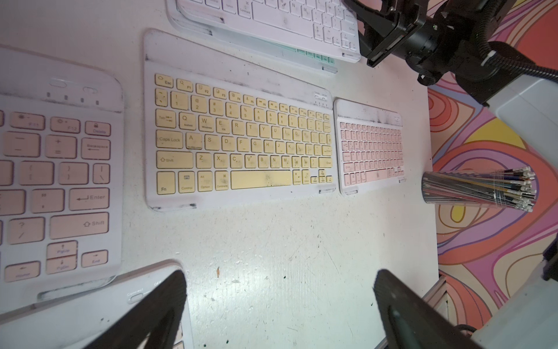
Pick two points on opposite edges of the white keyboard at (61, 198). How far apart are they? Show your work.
Real size: about 15.1 cm
Edge pixels: (61, 62), (61, 295)
Size in pixels = 295 - 62 = 233 px
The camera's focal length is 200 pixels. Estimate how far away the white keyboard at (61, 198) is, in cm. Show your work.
Distance from the camera = focal length * real size / size in pixels = 200 * 15.1 / 233 = 13.0 cm
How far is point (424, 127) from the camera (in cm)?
56.3
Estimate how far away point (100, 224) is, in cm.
14.4
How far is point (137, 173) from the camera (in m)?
0.162
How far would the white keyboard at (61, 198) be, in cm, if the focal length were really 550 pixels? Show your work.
Distance from the camera = focal length * real size / size in pixels = 550 * 15.1 / 233 = 35.6 cm
